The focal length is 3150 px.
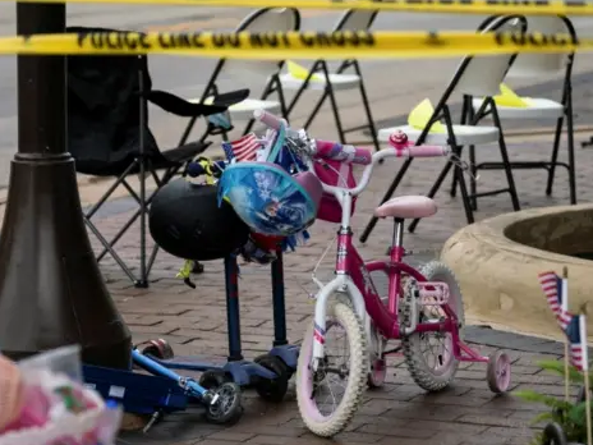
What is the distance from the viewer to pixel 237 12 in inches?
1774

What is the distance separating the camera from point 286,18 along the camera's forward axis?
67.3 ft

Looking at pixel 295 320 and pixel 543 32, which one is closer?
pixel 295 320

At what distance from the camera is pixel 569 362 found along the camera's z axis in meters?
7.95

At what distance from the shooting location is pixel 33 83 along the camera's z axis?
10515 mm

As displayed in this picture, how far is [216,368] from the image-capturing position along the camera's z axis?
1134cm

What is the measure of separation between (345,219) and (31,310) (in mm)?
1137

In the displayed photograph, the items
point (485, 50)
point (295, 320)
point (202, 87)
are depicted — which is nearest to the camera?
point (485, 50)

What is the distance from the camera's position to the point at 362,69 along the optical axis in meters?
34.4

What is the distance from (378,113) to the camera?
2767cm

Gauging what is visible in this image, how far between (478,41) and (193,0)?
4.98 m

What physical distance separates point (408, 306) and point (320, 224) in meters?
6.67

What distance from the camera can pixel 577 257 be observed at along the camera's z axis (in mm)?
13827

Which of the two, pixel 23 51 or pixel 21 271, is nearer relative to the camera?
pixel 23 51

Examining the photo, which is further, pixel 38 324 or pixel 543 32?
pixel 543 32

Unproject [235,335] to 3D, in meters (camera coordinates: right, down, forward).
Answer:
(-0.22, 0.41, 11.33)

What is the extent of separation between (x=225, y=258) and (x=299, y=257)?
5198mm

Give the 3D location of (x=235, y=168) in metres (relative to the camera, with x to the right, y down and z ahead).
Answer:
(-0.20, -0.18, 10.34)

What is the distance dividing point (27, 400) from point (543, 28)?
14336 mm

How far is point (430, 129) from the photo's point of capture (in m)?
17.5

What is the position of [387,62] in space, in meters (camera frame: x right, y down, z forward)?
(1.05, -1.85, 36.30)

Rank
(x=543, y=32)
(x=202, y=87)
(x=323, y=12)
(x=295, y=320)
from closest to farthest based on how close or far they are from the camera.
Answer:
(x=295, y=320), (x=543, y=32), (x=202, y=87), (x=323, y=12)

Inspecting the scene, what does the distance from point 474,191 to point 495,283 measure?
5986 mm
